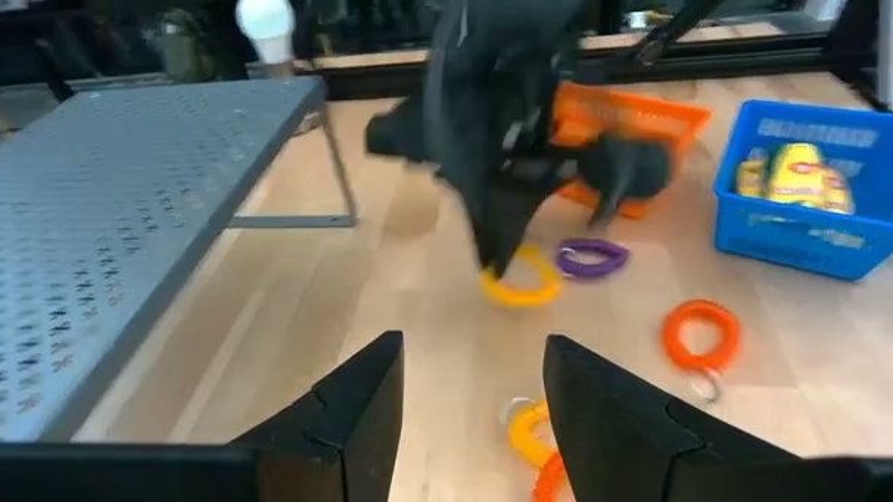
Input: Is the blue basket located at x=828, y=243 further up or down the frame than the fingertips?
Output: up
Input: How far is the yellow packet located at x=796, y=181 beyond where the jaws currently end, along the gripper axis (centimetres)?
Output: 26.6 centimetres
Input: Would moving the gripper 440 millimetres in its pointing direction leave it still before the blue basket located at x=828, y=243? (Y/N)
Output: N
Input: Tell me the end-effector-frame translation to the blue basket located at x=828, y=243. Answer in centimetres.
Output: 26.4 centimetres right / 3.8 centimetres down / 21.3 centimetres forward
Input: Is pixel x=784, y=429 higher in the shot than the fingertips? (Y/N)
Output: N
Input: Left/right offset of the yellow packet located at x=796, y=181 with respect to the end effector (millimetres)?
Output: 272 millimetres right
